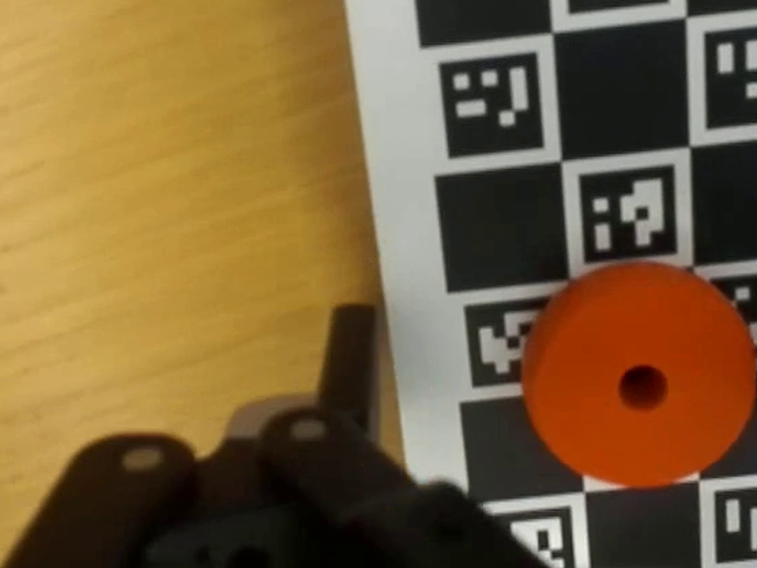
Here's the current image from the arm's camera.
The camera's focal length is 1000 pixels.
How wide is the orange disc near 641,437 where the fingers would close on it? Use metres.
0.036 metres
